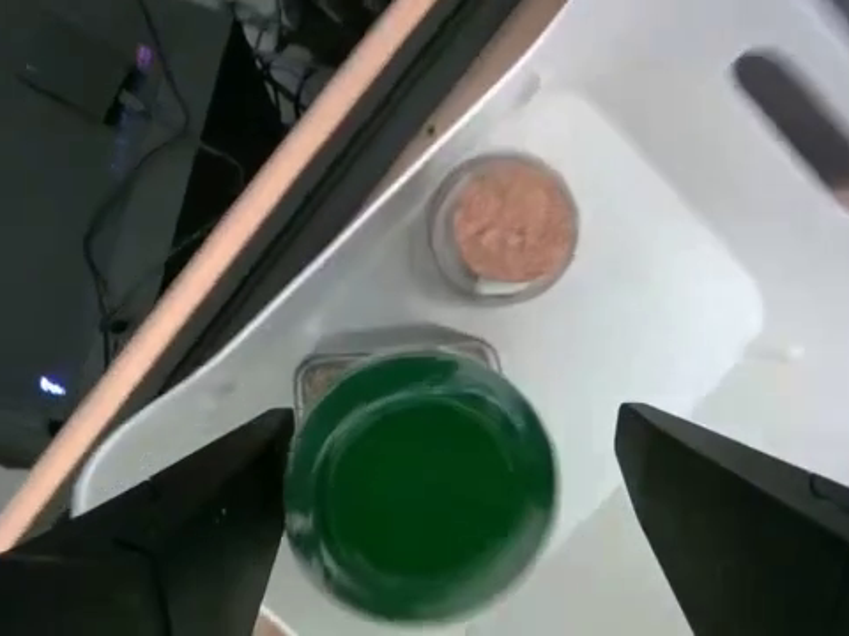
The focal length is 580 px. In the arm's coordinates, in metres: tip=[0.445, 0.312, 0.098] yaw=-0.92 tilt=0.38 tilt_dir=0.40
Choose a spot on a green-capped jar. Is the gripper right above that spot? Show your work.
Green-capped jar: at (421, 486)
Where the gripper would land: (451, 423)
Error right in the image ≈ -0.009 m
Error up in the image ≈ -0.007 m
Image right, in the arm's axes = (cos(yaw), sin(yaw)) = (cos(-0.92), sin(-0.92)) = (0.606, -0.796)
Image up, in the arm's axes = (-sin(yaw), cos(yaw)) = (0.796, 0.606)
Move = error right × image right + error up × image up = -0.009 × (0.606, -0.796) + (-0.007) × (0.796, 0.606) = (-0.011, 0.003) m
Goal = tip + move = (0.445, 0.312) + (-0.011, 0.003) = (0.434, 0.315) m
Distance to move = √((-0.011)² + 0.003²) = 0.011 m
Lined up (within 0.02 m)? 0.011 < 0.02, so yes
